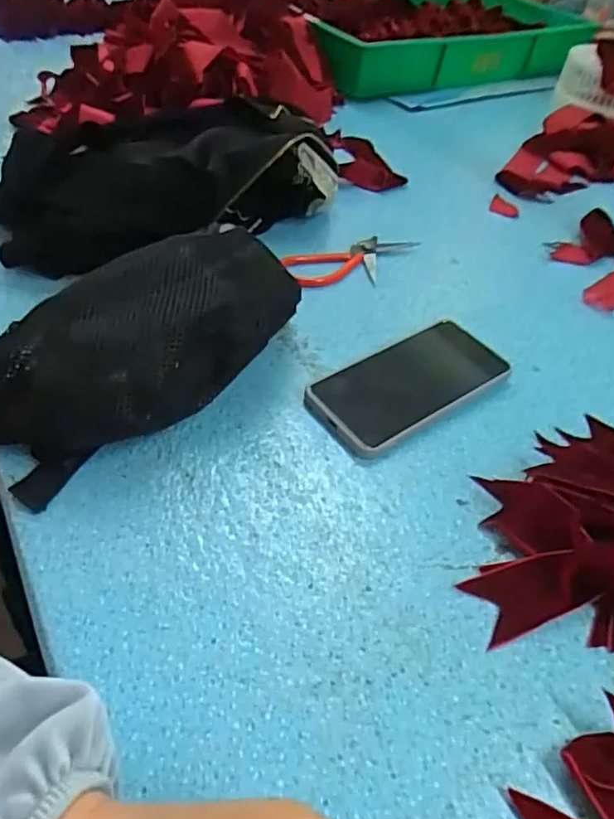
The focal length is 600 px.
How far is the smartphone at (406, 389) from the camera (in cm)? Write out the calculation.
Opposite edges: (330, 433), (478, 340)
Actual size across the line of sight ≈ 13.8 cm
Size in the image = √((478 − 330)² + (433 − 340)²) = 175 px
Depth = focal length × actual size / size in the image = 600 × 13.8 / 175 = 47.3 cm
